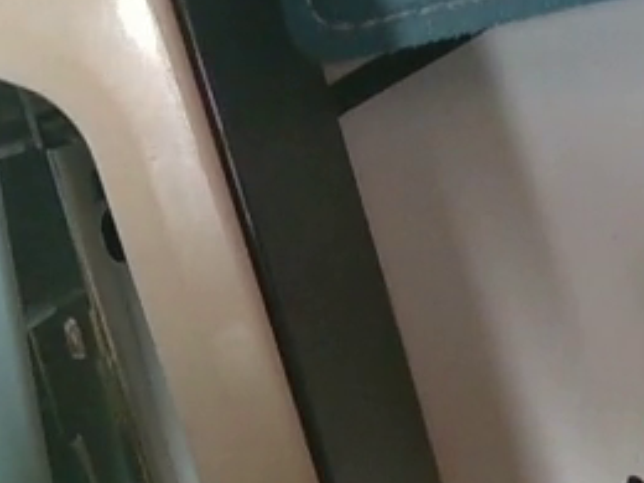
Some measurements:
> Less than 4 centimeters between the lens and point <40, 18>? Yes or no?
no
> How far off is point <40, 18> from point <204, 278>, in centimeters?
2.6 centimeters
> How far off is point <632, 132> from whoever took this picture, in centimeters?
11.3 centimeters
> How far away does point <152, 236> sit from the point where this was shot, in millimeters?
83 millimeters
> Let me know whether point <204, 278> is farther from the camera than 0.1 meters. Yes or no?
no
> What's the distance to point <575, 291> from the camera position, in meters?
0.118 meters
